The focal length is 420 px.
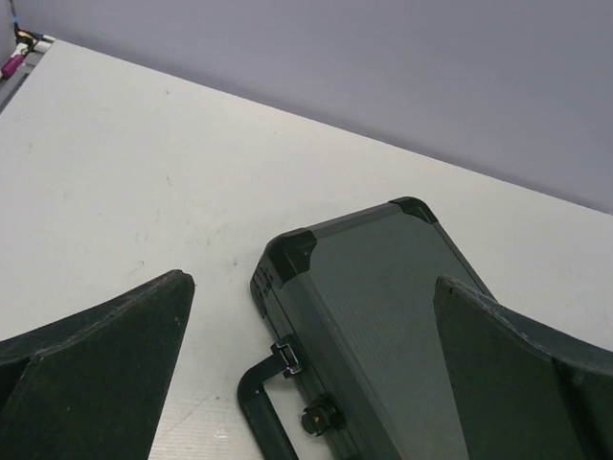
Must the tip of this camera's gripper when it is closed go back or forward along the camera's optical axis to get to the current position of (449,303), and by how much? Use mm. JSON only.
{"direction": "back", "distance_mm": 21}

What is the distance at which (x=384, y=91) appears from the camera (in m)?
0.620

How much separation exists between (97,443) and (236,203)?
438 mm

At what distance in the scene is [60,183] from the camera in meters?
0.462

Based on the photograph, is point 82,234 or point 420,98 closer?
point 82,234

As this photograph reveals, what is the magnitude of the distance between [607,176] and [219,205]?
691mm

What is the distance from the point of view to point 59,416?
80 mm

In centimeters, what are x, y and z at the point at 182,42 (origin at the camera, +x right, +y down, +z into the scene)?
(-17.0, -25.8, 57.8)

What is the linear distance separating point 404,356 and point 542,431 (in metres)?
0.301

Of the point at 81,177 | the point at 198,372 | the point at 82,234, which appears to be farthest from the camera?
the point at 81,177

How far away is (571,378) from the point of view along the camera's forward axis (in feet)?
0.208

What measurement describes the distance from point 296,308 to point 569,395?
0.314 m

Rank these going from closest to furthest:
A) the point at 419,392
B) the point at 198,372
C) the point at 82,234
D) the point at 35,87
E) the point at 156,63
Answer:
1. the point at 419,392
2. the point at 198,372
3. the point at 82,234
4. the point at 35,87
5. the point at 156,63

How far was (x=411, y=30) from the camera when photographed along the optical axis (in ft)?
1.781

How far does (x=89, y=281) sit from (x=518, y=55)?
1.971 feet

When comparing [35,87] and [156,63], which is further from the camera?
[156,63]

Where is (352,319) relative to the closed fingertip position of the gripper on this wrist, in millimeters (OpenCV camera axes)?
(40, 60, 215)

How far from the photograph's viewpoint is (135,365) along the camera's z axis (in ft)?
0.359

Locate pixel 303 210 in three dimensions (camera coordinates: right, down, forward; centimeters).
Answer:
(-0.4, -2.6, 55.0)

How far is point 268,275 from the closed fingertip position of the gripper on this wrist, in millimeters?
253

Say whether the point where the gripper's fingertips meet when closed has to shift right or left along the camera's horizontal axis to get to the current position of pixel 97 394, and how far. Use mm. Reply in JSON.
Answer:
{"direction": "left", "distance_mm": 48}

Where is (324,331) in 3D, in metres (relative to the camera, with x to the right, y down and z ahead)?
(0.016, 0.087, 0.354)

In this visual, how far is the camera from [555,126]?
2.123 ft

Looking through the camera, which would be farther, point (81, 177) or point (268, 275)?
point (81, 177)

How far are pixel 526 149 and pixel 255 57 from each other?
47.0cm

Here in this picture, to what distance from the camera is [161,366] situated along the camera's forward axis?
0.126 meters

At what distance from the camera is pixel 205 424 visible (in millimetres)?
374
